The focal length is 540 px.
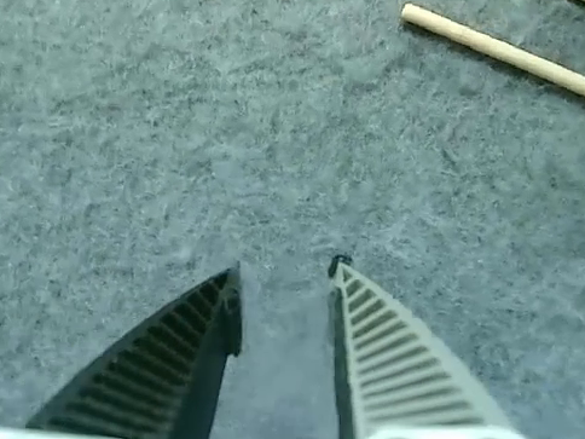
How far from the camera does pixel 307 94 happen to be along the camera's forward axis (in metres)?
0.206

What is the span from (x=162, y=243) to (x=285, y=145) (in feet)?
0.199

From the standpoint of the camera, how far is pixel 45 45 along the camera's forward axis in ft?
0.703

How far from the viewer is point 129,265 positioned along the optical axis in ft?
0.687

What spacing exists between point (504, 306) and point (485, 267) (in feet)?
0.049

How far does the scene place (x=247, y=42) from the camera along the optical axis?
208mm

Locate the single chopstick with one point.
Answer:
(523,64)

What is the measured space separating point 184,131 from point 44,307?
0.293 ft

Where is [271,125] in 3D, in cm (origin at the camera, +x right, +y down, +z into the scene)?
(-0.8, -3.6, 20.6)

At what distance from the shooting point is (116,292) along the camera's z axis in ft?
0.688

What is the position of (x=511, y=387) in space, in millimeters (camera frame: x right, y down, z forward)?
(77, 59, 200)

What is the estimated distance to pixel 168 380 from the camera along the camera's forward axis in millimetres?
97

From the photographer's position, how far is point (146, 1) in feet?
0.693

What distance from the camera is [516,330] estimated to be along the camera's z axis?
20.0 cm

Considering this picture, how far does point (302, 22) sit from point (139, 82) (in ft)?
0.222
